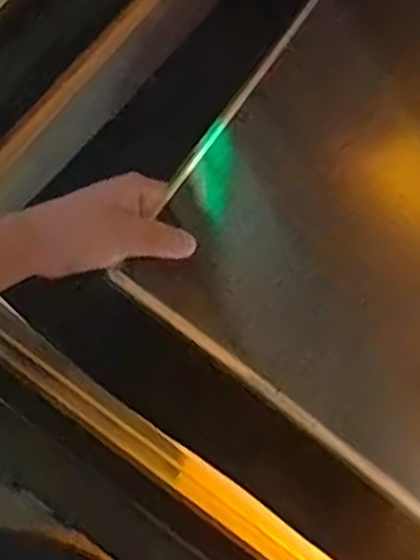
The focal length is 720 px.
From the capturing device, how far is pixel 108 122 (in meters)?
0.73

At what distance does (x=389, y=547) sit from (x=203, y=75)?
483mm

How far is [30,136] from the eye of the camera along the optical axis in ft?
2.29

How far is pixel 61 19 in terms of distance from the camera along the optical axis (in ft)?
2.39

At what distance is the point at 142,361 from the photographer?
61.3 centimetres

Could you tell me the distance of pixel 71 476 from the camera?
64.5cm

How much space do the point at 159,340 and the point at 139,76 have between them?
294mm

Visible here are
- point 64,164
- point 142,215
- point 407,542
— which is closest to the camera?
point 142,215

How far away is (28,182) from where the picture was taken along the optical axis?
70.0 cm

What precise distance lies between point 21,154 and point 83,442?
280mm

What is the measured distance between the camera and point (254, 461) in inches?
25.07

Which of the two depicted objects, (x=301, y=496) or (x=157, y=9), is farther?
(x=157, y=9)

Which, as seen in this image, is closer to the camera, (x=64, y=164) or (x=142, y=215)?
(x=142, y=215)

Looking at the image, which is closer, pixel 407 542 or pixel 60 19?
pixel 407 542

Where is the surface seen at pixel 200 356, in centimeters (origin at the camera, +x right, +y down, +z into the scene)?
(-0.9, 6.4, 62.3)

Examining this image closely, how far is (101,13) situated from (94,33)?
0.88 inches

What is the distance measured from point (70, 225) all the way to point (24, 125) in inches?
9.53

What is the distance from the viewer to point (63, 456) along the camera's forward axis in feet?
2.12

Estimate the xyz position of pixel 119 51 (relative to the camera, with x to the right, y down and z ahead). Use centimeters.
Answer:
(-9.5, -23.8, 73.3)

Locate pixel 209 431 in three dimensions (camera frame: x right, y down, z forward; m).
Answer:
(-0.003, 0.128, 0.634)

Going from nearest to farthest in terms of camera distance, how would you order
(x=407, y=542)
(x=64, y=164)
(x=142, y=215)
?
(x=142, y=215) → (x=407, y=542) → (x=64, y=164)

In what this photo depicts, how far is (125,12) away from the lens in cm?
75.1

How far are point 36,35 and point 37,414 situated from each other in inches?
15.13
